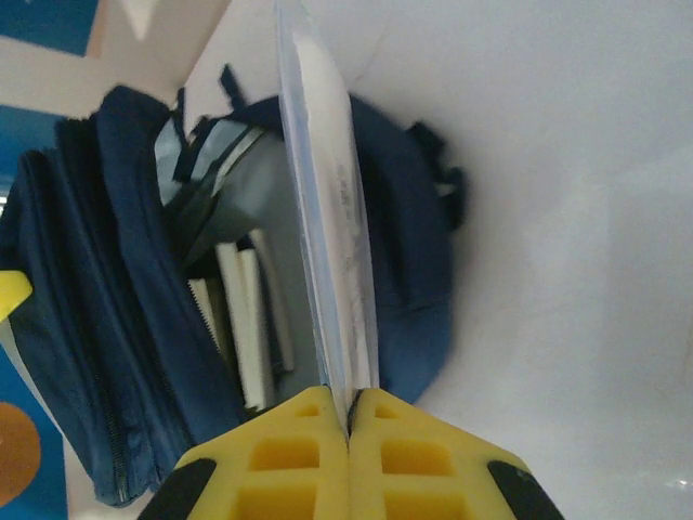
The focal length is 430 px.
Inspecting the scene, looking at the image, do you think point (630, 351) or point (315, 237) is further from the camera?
point (630, 351)

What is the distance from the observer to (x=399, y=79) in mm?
307

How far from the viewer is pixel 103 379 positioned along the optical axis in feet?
0.741

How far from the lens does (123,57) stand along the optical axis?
562 mm

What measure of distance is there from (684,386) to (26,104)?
0.770 m

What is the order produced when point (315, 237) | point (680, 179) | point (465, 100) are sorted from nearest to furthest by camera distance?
point (315, 237), point (680, 179), point (465, 100)

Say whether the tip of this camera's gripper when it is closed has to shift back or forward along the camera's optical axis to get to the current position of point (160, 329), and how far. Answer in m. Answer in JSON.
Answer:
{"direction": "forward", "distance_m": 0.113}

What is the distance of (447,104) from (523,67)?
0.052m

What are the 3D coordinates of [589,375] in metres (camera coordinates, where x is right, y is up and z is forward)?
(0.124, -0.058, 0.213)

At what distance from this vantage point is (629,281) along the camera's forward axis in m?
0.199

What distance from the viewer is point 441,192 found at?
0.280m

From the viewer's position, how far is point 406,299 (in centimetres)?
23.1

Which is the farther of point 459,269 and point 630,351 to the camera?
point 459,269

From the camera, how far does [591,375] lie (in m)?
0.212

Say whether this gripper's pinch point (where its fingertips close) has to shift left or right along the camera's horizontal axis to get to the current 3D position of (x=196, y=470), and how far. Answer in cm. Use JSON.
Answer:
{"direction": "left", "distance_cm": 2.2}

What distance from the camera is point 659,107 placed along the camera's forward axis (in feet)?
0.623

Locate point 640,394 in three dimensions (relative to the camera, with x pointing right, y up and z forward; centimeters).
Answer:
(13.8, -6.3, 19.6)

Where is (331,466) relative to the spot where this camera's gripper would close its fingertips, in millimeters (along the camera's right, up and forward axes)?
(-3, 3, -32)

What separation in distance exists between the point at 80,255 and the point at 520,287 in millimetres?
243

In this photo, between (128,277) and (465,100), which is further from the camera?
(465,100)

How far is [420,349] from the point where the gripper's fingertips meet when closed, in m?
0.158

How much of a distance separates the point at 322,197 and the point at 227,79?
489 mm

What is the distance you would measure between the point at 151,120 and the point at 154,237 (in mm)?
73

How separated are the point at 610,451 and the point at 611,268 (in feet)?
0.294

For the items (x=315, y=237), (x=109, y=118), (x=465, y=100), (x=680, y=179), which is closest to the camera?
(x=315, y=237)

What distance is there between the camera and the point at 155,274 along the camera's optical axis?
0.680 feet

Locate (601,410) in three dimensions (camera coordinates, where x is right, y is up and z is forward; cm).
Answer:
(12.7, -7.4, 20.9)
